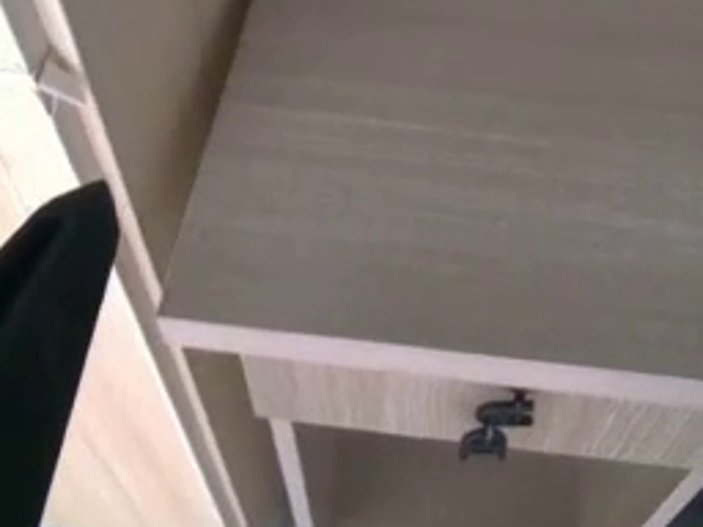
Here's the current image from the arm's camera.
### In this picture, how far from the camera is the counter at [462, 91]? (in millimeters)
474

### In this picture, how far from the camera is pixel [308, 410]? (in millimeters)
507

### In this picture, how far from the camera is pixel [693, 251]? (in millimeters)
419

